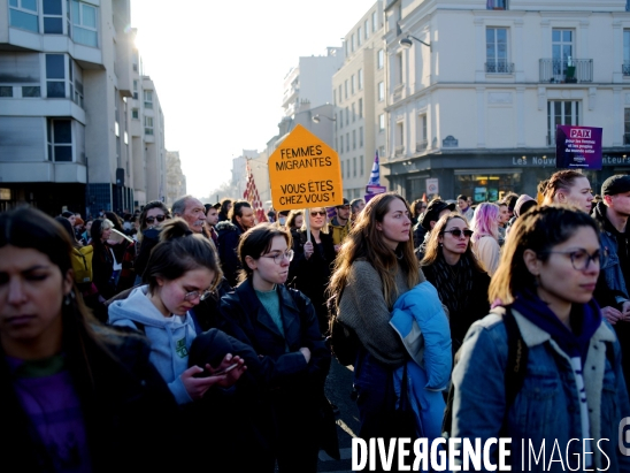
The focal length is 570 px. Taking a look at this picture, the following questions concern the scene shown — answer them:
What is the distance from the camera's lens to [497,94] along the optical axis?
3207 cm

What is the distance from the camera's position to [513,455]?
7.61 feet

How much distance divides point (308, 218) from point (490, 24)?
93.0 feet

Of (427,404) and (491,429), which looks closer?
(491,429)

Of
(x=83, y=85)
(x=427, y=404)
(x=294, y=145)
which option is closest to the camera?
(x=427, y=404)

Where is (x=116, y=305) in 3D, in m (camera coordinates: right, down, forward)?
(-1.03, 0.36, 2.95)

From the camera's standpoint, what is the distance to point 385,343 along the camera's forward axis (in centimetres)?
359

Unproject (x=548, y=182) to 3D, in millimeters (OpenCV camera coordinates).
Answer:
(2152, -497, 5309)

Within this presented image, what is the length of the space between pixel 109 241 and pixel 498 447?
688 centimetres

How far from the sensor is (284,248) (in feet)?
12.6

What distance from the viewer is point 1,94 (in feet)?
89.1

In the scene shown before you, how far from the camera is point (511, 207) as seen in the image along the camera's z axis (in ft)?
37.6

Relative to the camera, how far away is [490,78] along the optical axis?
32051mm

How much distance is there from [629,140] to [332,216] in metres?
28.9

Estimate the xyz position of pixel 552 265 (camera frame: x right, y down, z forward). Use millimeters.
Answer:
(960, 116, 2334)

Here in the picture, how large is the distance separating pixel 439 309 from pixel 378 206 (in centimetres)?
89

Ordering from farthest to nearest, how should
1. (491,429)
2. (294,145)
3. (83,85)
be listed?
(83,85), (294,145), (491,429)

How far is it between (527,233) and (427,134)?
32846mm

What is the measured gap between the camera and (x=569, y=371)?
2296 mm

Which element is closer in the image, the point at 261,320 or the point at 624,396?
the point at 624,396

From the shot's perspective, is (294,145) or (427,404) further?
(294,145)

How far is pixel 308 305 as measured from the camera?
3803mm

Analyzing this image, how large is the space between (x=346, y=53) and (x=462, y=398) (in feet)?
185
